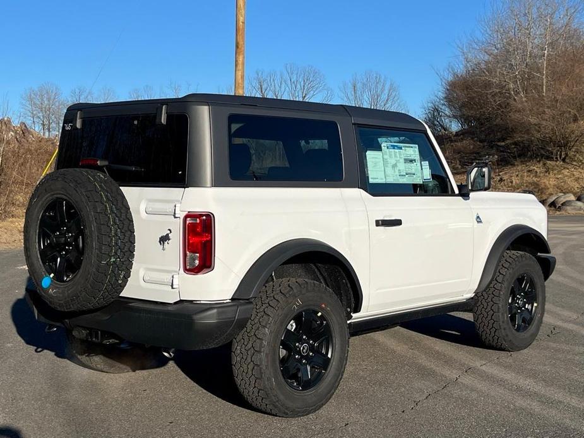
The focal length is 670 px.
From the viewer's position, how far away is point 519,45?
34562mm

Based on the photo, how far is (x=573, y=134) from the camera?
102ft

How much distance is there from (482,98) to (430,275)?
3420 centimetres

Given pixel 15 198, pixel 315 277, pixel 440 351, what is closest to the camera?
pixel 315 277

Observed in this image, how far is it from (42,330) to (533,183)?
27.4m

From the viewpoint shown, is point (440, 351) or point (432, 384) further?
point (440, 351)

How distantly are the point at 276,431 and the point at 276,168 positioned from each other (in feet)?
5.42

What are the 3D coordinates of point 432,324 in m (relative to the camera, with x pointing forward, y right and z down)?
(7.00, 1.47, 1.11)

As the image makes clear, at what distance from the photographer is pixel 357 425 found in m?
4.11

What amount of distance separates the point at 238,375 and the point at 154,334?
0.57m

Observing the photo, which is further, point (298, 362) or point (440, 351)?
point (440, 351)

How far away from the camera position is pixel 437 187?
541 cm

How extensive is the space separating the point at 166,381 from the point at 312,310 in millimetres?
1431

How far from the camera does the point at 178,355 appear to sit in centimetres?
575

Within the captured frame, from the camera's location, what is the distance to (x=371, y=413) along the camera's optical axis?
4.31m

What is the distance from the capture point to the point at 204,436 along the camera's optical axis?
391 cm

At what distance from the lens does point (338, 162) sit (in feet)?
15.4

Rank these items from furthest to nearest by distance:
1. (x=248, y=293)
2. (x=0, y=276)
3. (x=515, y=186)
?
1. (x=515, y=186)
2. (x=0, y=276)
3. (x=248, y=293)

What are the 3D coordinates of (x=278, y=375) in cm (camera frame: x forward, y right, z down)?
(404, -8, 95)

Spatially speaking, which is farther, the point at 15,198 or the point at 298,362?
the point at 15,198

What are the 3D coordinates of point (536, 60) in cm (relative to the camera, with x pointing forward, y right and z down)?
(3412, 1256, -814)

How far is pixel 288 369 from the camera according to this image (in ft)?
13.8

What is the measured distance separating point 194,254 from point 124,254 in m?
0.43
